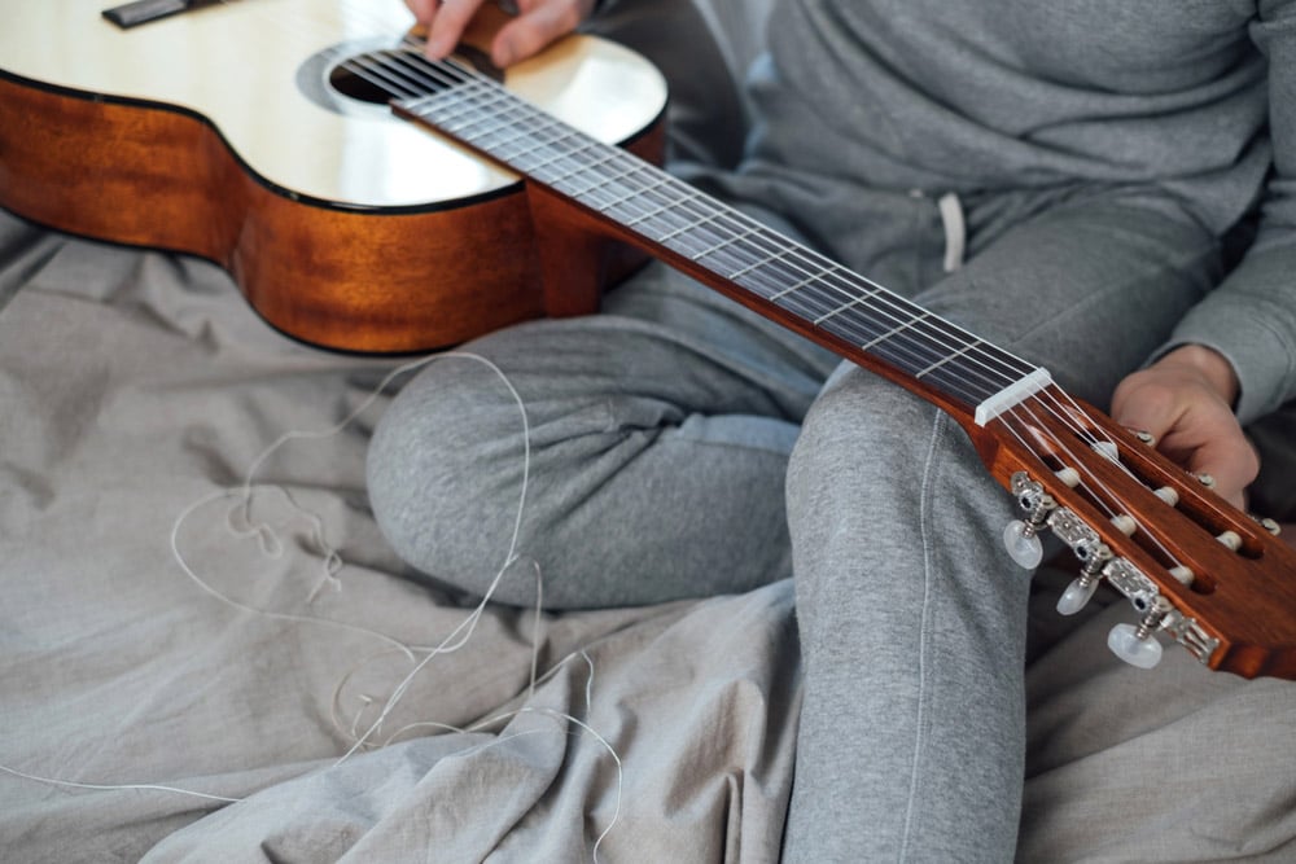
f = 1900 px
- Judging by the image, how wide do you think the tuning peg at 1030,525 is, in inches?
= 0.7
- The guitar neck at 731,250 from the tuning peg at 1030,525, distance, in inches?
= 10.3
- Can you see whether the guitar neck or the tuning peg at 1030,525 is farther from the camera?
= guitar neck
